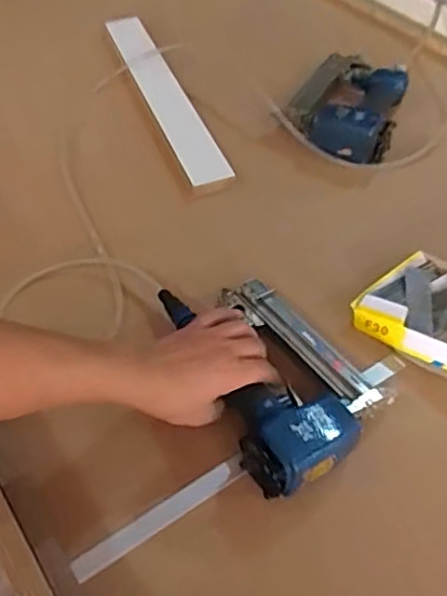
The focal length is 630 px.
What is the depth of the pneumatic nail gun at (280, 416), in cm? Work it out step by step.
Edge pixels: (165, 288), (270, 498)
Real size ≈ 24.5 cm
Size in the image = sqrt((270 - 165)^2 + (498 - 288)^2) = 235 px
Distance = focal length * real size / size in the image = 630 * 24.5 / 235 = 65.7 cm
